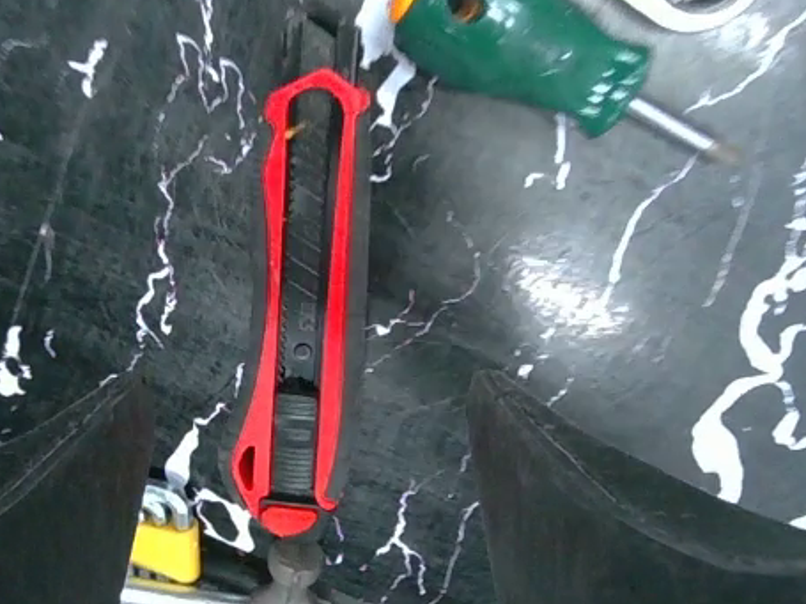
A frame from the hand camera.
For the red utility knife, the width is 1.2 inches.
Of the green screwdriver and the small yellow padlock, the more remote from the camera is the small yellow padlock.
The depth of the red utility knife is 8.6 inches.
